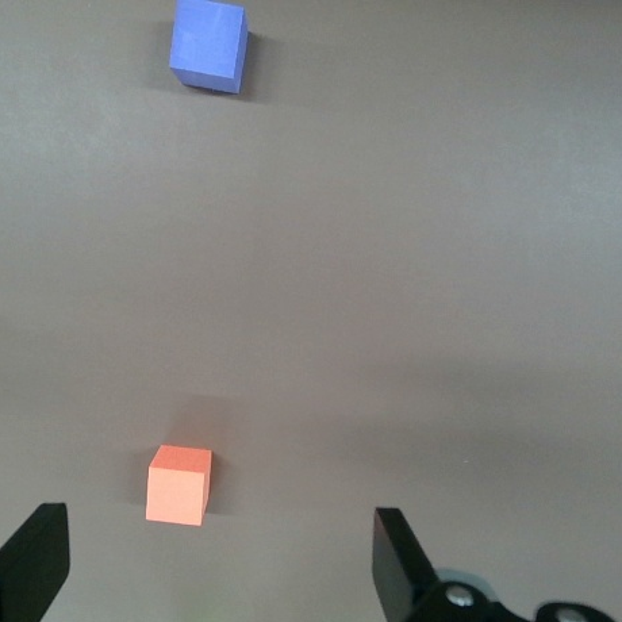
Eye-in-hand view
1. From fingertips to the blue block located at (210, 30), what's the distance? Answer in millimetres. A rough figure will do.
440 millimetres
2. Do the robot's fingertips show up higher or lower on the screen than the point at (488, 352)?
lower
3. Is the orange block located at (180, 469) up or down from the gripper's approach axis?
down
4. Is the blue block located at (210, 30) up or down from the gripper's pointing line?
up
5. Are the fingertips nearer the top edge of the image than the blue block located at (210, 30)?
no
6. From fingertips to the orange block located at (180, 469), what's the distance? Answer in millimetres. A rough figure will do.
413 millimetres
